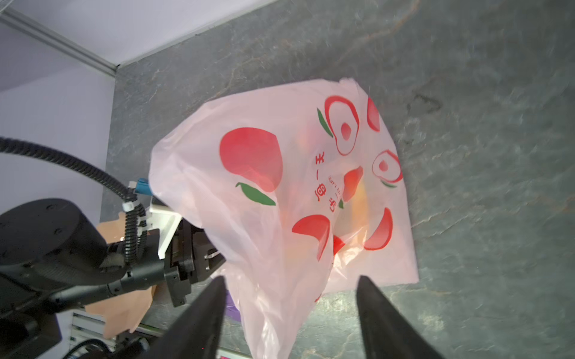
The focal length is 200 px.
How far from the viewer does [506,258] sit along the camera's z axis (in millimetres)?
269

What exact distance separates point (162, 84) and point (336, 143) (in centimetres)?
61.5

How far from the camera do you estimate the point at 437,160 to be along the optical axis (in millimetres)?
311

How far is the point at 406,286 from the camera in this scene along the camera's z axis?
305 millimetres

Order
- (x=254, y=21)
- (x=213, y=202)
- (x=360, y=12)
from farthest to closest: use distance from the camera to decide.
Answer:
(x=254, y=21) → (x=360, y=12) → (x=213, y=202)

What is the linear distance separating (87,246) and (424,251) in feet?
1.341

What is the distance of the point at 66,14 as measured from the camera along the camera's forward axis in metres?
0.531

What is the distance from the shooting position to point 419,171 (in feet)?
1.044

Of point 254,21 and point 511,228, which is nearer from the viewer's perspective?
point 511,228

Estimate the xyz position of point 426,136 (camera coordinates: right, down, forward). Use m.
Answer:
(0.216, -0.055, 0.321)

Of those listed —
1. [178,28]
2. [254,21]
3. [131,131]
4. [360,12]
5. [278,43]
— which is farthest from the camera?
[131,131]

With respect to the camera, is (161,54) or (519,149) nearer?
(519,149)

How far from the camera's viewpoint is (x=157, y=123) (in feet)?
1.877

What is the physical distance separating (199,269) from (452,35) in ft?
1.643

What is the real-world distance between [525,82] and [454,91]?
82 mm

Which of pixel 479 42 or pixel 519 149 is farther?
pixel 479 42

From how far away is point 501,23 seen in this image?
0.303 m

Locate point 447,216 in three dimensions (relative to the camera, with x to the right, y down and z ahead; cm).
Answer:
(23.2, 5.9, 29.8)

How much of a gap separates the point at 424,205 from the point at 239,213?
304 mm

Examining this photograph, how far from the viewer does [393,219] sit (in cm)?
31.9

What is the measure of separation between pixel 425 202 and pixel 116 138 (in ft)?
2.761

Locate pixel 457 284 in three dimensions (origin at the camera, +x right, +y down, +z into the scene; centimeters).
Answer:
(23.5, 14.6, 28.4)

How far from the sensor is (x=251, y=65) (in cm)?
47.0
